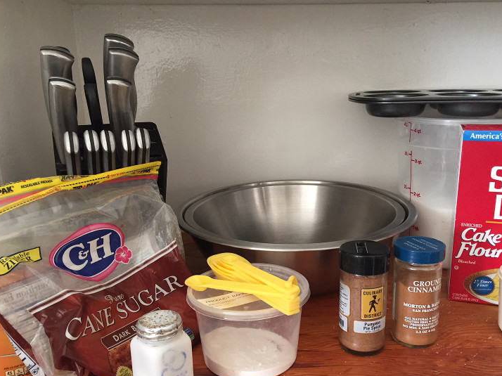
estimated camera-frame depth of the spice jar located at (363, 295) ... 806 millimetres
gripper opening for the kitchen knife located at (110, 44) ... 33 millimetres
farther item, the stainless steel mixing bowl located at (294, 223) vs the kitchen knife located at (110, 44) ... The stainless steel mixing bowl
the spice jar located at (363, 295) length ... 127 millimetres
